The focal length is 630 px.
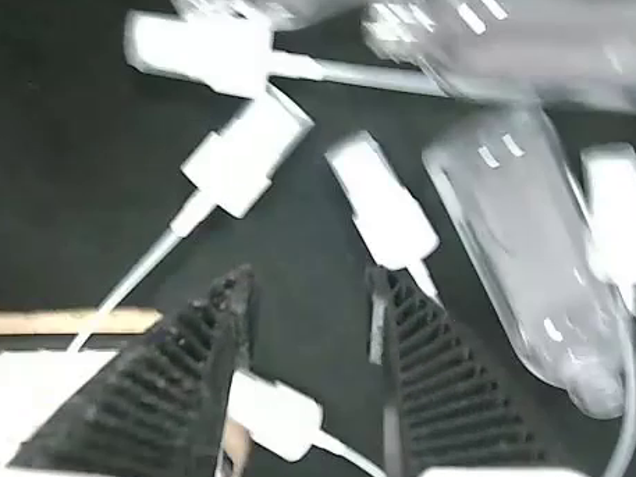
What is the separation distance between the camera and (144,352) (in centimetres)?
10.8

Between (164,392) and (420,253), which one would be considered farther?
(420,253)

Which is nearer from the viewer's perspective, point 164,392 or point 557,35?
point 164,392

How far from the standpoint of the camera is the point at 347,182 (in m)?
0.216

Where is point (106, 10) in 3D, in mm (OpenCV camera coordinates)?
(-68, -73, 199)

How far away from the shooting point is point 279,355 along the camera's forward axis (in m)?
0.243

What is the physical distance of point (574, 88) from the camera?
195 mm

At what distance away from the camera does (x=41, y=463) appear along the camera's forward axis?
0.276 feet

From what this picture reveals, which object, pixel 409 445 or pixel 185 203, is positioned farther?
pixel 185 203

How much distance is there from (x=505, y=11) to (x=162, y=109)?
113 millimetres

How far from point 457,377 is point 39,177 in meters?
0.167

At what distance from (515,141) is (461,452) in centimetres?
15.0

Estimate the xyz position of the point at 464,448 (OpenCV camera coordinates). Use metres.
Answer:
(0.020, 0.029, 0.089)

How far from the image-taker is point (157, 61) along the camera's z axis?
0.198m

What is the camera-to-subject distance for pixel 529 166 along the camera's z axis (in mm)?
218

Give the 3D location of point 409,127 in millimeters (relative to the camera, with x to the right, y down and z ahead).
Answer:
(32, -39, 218)

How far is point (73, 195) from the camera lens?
0.217m

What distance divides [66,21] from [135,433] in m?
0.154

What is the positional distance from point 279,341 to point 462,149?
98 mm

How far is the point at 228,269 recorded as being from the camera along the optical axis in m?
0.230

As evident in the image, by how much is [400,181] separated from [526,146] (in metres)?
0.044
